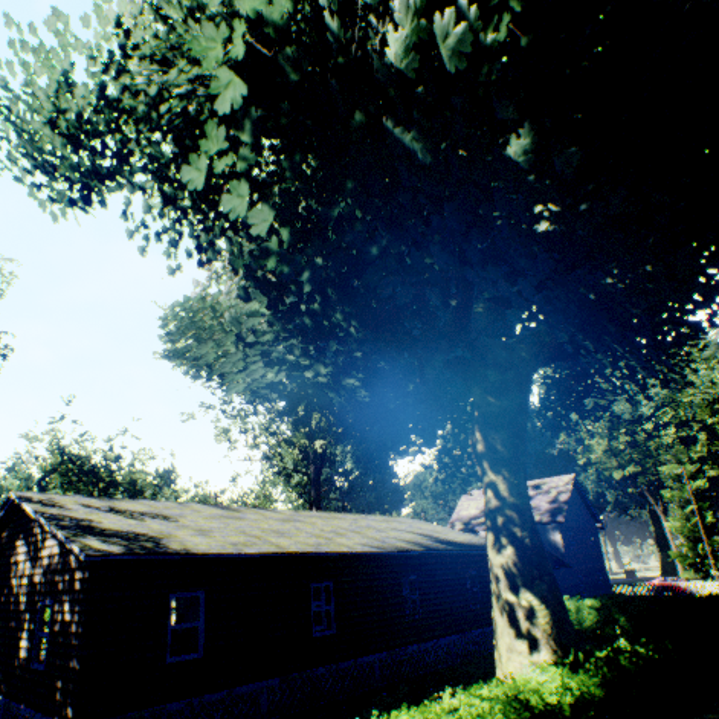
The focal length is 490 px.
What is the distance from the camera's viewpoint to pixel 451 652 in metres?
19.7

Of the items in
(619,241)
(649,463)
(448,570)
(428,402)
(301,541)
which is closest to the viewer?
(619,241)

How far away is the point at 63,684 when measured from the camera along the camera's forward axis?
9.97m

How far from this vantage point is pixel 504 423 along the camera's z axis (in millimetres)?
14567

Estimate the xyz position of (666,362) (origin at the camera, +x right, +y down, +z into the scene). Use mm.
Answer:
(5790, 122, 9770)

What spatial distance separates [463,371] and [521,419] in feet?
7.26

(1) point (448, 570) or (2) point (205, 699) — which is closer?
(2) point (205, 699)

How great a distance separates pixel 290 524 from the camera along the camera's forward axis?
1814cm

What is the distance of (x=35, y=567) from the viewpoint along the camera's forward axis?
42.0 ft

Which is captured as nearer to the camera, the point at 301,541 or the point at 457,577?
the point at 301,541

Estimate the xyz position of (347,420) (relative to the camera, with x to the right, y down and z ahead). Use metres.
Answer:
(-0.45, 2.16, 16.61)

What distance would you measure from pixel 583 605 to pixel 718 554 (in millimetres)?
48177

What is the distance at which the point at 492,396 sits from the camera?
15.1 metres

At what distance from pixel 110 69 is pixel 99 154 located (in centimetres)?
168

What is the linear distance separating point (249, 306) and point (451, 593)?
55.2 ft

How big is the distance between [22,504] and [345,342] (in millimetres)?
11294

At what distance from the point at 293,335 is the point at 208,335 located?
22.9 ft

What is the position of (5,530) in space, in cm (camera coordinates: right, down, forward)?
(-1209, 586, 1538)

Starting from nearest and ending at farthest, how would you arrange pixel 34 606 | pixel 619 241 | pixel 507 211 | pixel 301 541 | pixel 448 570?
pixel 507 211, pixel 619 241, pixel 34 606, pixel 301 541, pixel 448 570

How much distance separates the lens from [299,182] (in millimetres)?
8618

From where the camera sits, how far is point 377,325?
9.79 metres

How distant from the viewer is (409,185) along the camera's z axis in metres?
6.90

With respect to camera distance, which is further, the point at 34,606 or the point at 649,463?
the point at 649,463
